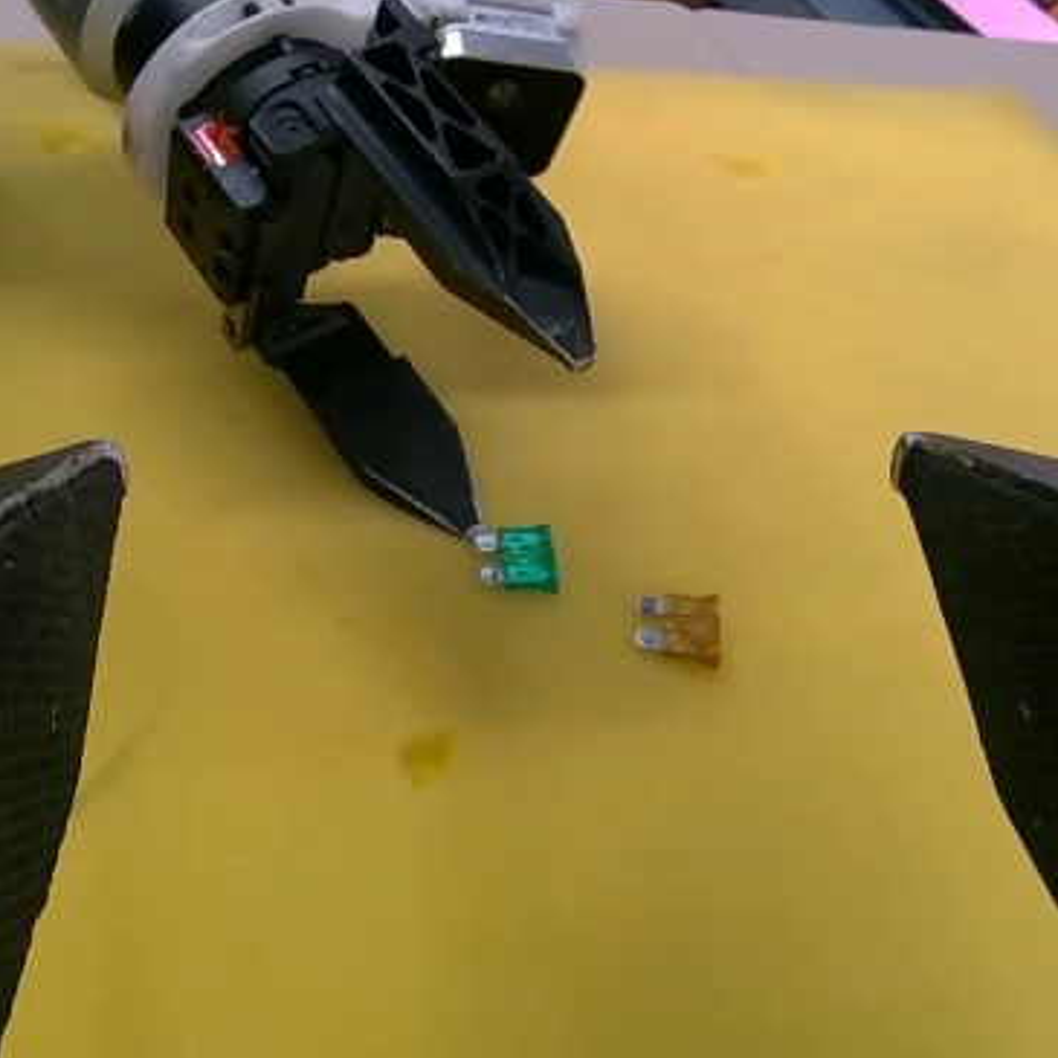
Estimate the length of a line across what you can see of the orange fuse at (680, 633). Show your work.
Actual size ≈ 1.9 cm
Opposite edges: (636, 633), (720, 633)
Size in pixels = 720 − 636 = 84 px
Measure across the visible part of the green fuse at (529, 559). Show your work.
Actual size ≈ 1.7 cm
Opposite edges: (482, 559), (557, 559)
Size in pixels = 557 − 482 = 75 px
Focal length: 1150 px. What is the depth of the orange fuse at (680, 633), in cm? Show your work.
Depth = focal length × actual size ÷ size in pixels = 1150 × 1.9 ÷ 84 = 26.0 cm
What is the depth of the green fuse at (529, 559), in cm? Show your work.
Depth = focal length × actual size ÷ size in pixels = 1150 × 1.7 ÷ 75 = 26.1 cm
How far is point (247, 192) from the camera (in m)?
0.237
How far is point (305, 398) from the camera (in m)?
0.279
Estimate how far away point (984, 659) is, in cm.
9.1
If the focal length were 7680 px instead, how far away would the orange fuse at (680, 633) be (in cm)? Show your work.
Depth = focal length × actual size ÷ size in pixels = 7680 × 1.9 ÷ 84 = 173.7 cm
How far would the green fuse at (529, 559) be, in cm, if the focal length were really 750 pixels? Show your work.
Depth = focal length × actual size ÷ size in pixels = 750 × 1.7 ÷ 75 = 17.0 cm
